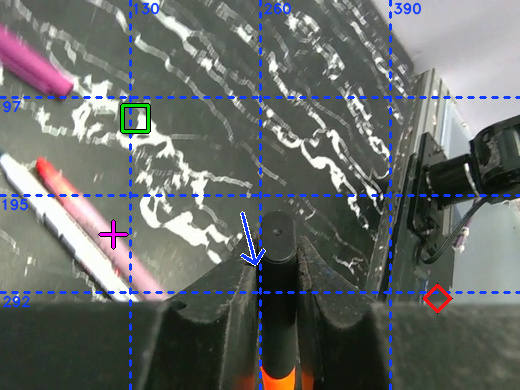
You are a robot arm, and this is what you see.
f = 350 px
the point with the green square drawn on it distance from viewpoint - 23.4 cm
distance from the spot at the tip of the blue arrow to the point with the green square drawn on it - 16.4 cm
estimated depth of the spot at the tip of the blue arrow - 10.8 cm
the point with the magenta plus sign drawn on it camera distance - 19.4 cm
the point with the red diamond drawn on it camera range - 41.7 cm
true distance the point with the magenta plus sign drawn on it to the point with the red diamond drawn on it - 38.7 cm
